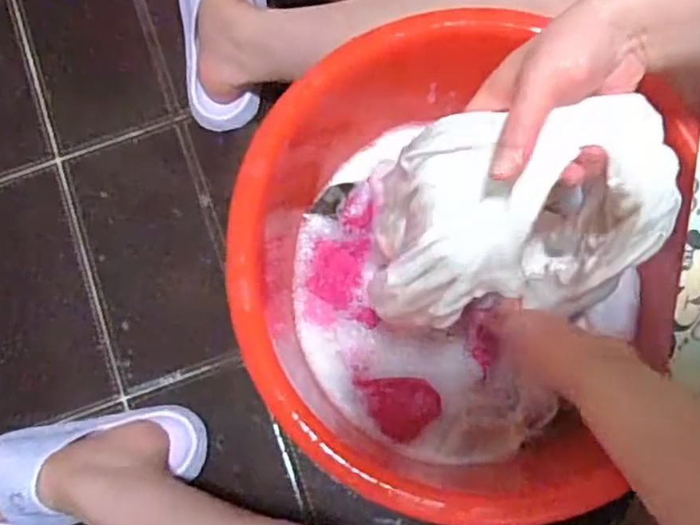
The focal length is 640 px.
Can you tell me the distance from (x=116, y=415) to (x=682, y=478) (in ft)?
1.815

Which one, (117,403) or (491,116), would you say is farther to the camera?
(117,403)

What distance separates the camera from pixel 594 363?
1.312 feet

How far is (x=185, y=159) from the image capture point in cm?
77.0

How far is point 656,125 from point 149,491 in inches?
19.38

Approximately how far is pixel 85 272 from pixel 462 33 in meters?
0.512

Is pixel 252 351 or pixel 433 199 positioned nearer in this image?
pixel 433 199

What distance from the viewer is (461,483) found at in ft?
1.664

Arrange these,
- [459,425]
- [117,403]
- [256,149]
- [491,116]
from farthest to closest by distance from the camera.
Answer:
[117,403] → [459,425] → [256,149] → [491,116]

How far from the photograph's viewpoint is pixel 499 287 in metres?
0.363

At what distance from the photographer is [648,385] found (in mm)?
382

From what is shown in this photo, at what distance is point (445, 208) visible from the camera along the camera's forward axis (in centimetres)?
35.6

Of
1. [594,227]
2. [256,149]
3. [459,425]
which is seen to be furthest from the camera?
[459,425]

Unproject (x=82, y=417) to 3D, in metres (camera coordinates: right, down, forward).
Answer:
(-0.286, 0.166, 0.693)

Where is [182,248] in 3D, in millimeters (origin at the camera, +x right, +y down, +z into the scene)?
(-196, -16, 755)

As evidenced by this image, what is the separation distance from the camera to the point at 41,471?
0.628 m

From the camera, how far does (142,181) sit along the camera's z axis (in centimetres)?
77.0

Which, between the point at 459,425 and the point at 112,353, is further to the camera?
the point at 112,353

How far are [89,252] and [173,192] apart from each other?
0.117 metres

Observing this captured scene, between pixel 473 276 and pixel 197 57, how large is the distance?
550mm

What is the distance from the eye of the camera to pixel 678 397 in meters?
0.374

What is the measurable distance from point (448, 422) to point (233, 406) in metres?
0.277

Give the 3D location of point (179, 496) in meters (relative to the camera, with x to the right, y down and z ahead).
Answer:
(-0.149, 0.205, 0.560)
